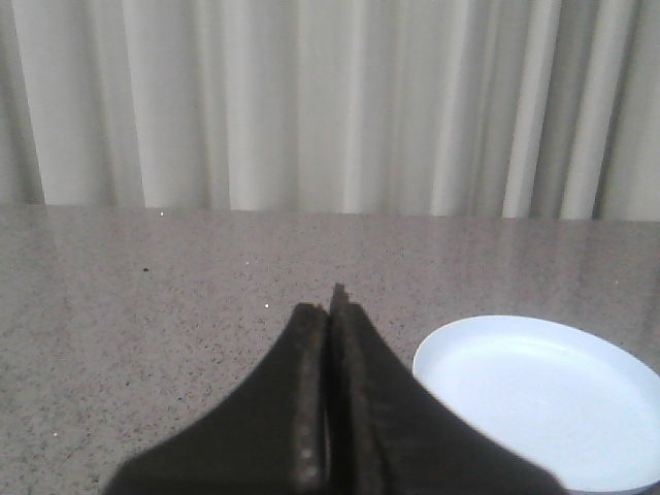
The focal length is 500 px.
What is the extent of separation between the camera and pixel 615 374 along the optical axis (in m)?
0.41

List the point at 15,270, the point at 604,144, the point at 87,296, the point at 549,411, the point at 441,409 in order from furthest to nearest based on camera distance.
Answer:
the point at 604,144 > the point at 15,270 > the point at 87,296 > the point at 549,411 > the point at 441,409

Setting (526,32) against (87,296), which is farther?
(526,32)

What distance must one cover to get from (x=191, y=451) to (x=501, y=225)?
717mm

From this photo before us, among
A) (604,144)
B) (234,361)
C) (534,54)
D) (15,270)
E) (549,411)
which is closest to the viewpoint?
(549,411)

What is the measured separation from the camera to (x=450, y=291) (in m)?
0.55

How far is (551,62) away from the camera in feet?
2.22

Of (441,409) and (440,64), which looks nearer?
(441,409)

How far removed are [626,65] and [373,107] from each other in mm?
350

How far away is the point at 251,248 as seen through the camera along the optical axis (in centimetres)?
64.4

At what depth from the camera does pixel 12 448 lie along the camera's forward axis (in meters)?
0.34

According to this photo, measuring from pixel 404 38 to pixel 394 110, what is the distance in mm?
97

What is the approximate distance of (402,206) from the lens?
779 millimetres

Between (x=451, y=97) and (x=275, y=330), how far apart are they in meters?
0.41

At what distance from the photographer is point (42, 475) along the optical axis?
0.32 metres

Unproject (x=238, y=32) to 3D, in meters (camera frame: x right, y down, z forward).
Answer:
(-0.123, -0.257, 0.680)

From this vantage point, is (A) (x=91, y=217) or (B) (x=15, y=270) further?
(A) (x=91, y=217)

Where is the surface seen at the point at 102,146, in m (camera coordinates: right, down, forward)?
(-0.354, -0.121, 0.790)

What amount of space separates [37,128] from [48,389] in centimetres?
49.4

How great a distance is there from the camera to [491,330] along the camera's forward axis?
0.45m

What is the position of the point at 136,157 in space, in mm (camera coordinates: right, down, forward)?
(-294, -102, 770)

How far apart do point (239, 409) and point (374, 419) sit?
0.02 metres

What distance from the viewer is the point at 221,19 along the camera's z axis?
689 millimetres
